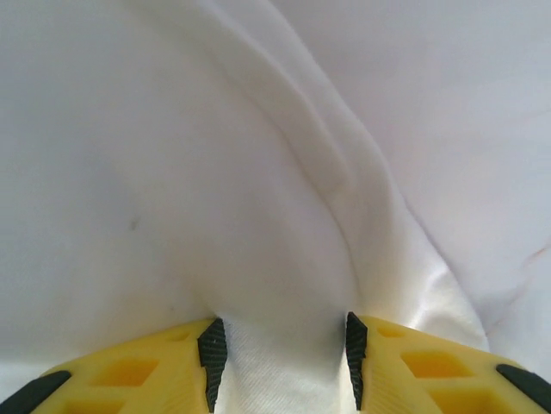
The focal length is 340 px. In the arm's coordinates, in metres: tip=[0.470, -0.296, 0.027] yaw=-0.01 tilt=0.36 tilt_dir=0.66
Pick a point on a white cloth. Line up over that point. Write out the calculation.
White cloth: pixel (192, 176)
Spot straight below the gripper: (279, 327)
Error right in the picture ≈ -0.021 m
Error up in the picture ≈ 0.044 m
Picture right, in the arm's axes = (cos(yaw), sin(yaw)) = (cos(-0.01), sin(-0.01)) = (1.000, -0.010)
Picture up, in the arm's axes = (-sin(yaw), cos(yaw)) = (0.010, 1.000)
Move = error right × picture right + error up × picture up = -0.021 × (1.000, -0.010) + 0.044 × (0.010, 1.000) = (-0.021, 0.044) m
Target = tip + move = (0.470, -0.296) + (-0.021, 0.044) = (0.449, -0.252) m
Length of the move = √((-0.021)² + 0.044²) = 0.049 m
Already lined up (within 0.02 m)? 0.049 ≥ 0.02, so no
